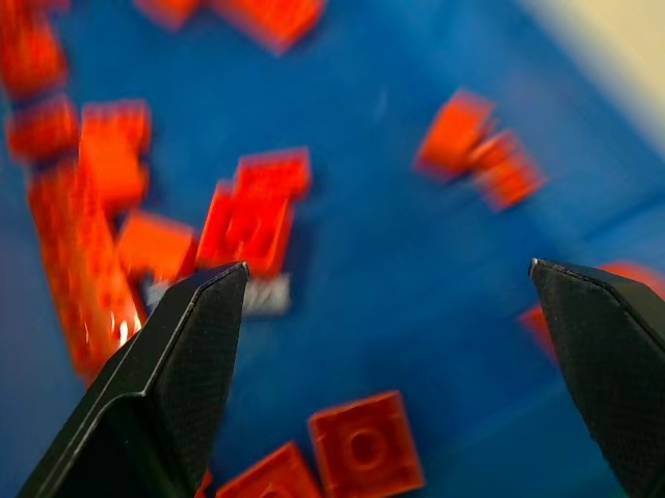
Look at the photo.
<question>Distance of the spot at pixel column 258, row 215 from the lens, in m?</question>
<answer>Approx. 0.162 meters</answer>
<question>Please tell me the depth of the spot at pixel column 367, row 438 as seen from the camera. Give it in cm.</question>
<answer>Approx. 12.6 centimeters</answer>
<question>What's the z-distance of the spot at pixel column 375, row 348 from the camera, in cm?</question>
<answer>Approx. 14.9 centimeters</answer>
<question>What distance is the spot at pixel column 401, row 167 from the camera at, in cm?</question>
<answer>Approx. 17.5 centimeters</answer>
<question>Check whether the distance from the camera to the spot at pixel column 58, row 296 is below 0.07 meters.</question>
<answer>No</answer>
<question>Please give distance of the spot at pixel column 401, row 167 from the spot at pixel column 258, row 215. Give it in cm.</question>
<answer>Approx. 6.4 centimeters</answer>
